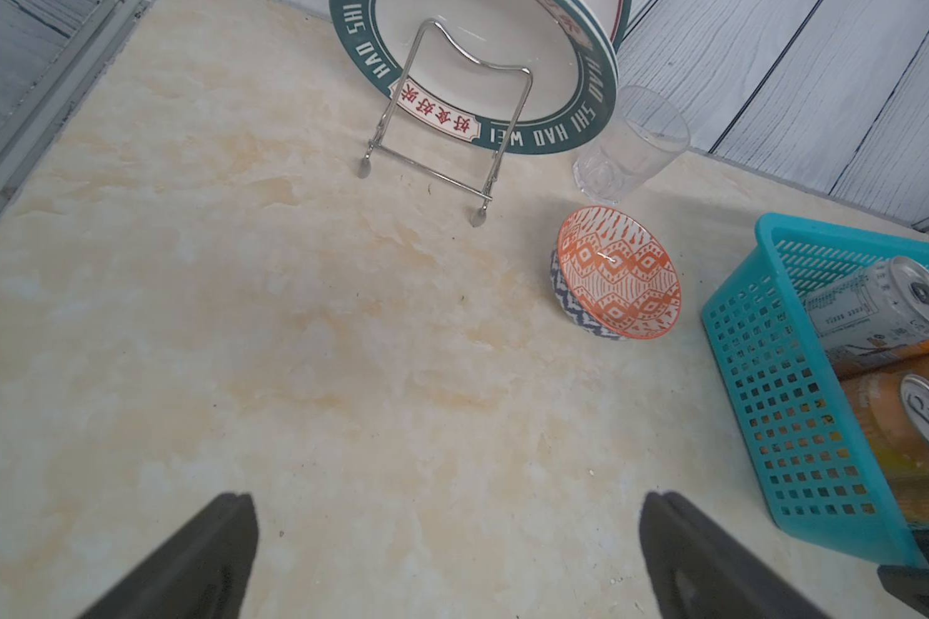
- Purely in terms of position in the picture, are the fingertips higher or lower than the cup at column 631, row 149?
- The fingertips are lower in the picture.
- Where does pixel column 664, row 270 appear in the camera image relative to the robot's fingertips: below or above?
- In the camera image, pixel column 664, row 270 is above the robot's fingertips.
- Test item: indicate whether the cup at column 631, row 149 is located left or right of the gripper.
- Going by the photo, right.
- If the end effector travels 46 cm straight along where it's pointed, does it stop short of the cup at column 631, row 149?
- no
